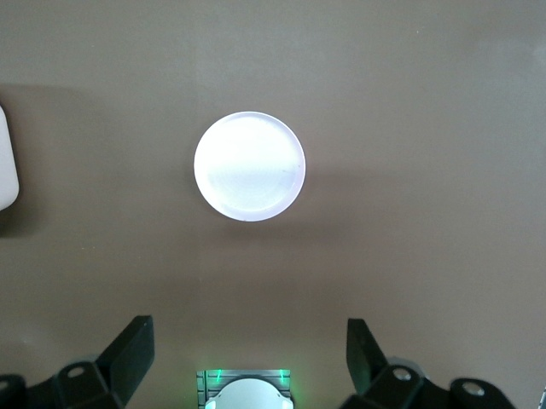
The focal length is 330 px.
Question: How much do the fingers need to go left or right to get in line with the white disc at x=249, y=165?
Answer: left: 0.029 metres

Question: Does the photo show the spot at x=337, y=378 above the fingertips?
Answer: no

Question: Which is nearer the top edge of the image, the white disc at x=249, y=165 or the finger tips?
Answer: the white disc at x=249, y=165

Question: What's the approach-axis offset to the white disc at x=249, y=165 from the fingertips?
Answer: 0.413 metres

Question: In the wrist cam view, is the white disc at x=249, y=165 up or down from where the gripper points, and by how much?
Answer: up: 0.082 metres

